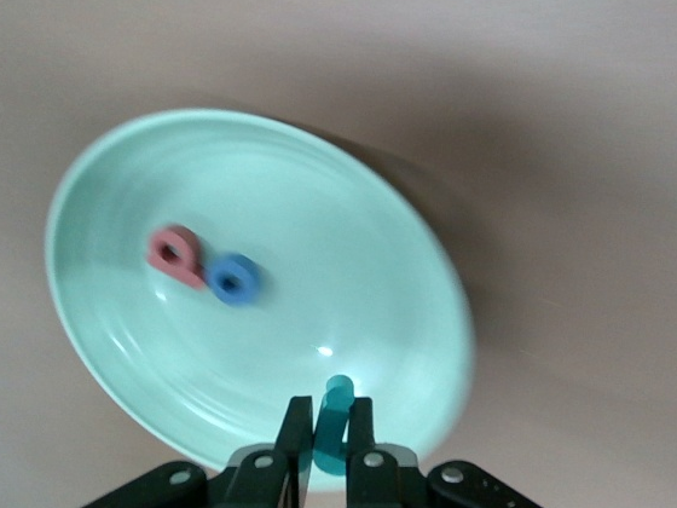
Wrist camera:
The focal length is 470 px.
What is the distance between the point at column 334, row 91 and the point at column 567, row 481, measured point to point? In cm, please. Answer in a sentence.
The vector from the point at column 334, row 91 to the point at column 567, row 481 has a length of 22.6 centimeters.

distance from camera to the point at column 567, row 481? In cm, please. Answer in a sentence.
Relative to the camera, the point at column 567, row 481 sits at a depth of 23.9 centimeters.

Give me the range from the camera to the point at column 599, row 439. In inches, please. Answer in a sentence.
The range from the camera to the point at column 599, row 439 is 8.7 inches.

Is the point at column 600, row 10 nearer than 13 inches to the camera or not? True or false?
True

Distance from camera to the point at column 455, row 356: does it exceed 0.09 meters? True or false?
True

